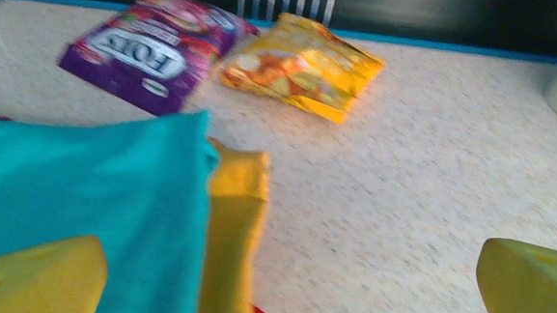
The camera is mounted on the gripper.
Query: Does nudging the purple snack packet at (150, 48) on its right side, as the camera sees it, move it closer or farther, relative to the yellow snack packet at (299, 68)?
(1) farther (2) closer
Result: (1)
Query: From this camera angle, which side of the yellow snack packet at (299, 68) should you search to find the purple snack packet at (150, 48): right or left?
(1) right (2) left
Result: (2)
